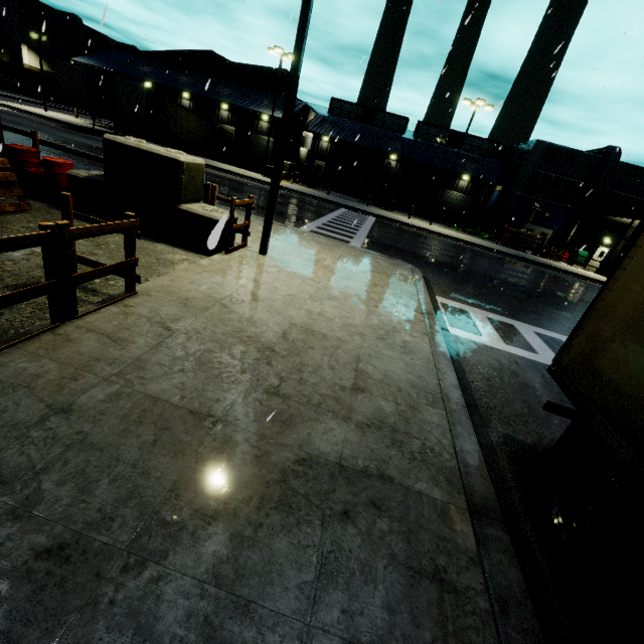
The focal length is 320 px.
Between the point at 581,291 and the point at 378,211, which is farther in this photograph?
the point at 378,211

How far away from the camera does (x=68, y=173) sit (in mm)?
7586

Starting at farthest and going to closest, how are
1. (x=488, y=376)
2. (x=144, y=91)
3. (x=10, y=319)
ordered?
(x=144, y=91) > (x=488, y=376) > (x=10, y=319)

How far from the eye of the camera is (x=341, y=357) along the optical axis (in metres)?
4.84

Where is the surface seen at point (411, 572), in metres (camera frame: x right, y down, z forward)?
(0.66, 1.85, 2.38)

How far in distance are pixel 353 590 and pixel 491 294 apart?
1229 centimetres

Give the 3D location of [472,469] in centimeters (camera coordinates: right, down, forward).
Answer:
(160, 157, 343)

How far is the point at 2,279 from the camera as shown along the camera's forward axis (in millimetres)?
4652

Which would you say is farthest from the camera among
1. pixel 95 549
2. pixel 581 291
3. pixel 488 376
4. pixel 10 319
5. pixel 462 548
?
pixel 581 291

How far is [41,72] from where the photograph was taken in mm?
31656

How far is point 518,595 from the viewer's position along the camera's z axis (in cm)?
240

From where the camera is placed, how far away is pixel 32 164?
8.28 metres

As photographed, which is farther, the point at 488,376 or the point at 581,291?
the point at 581,291

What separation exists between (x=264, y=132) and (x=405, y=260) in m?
33.1

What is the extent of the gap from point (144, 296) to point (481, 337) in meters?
7.30

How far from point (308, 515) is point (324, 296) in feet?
15.8

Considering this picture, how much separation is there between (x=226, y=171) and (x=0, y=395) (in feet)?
93.3

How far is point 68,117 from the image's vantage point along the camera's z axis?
3475 centimetres

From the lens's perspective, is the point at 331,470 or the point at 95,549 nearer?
the point at 95,549

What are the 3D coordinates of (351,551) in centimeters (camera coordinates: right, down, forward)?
(22, 171, 240)

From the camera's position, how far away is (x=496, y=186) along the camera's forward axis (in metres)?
40.4

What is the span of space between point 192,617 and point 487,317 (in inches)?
381

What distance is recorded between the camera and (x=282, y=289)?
21.8 feet
